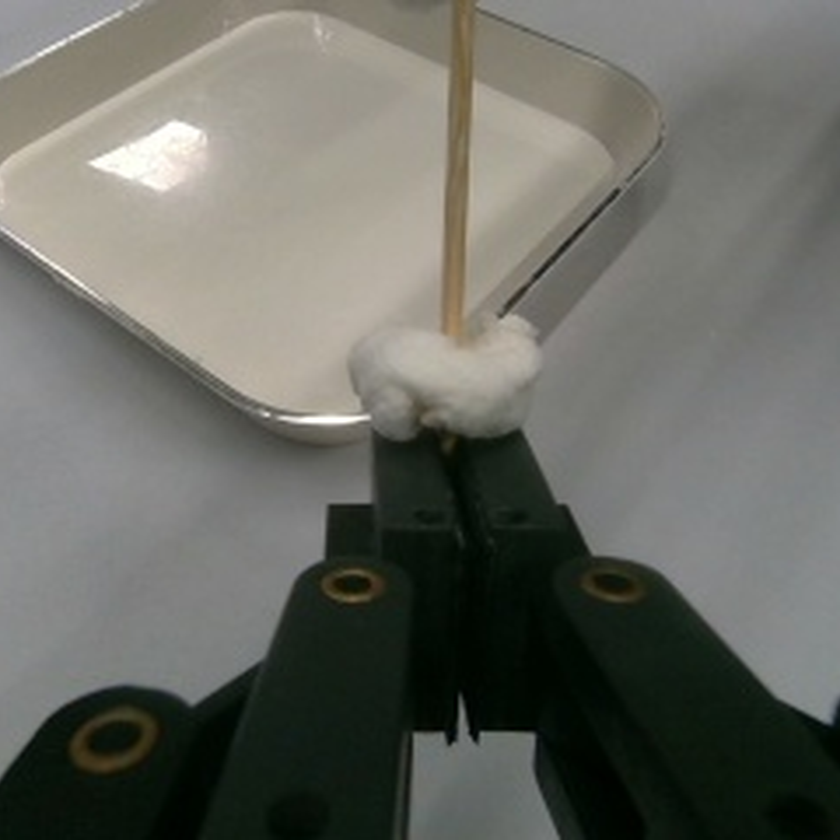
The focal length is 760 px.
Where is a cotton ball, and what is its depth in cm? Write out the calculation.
Location: (435, 383)
Endpoints: (442, 338), (453, 432)
Span in the image = sqrt((453 - 442)**2 + (432 - 338)**2) = 95 px
Physical span ~ 1.1 cm
Depth = focal length * physical span / span in the image = 760 * 1.1 / 95 = 8.8 cm
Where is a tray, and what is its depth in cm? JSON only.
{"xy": [197, 159], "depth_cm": 21.0}
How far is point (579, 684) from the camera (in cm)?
6.3
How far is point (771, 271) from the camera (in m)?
0.193
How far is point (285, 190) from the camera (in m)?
0.204
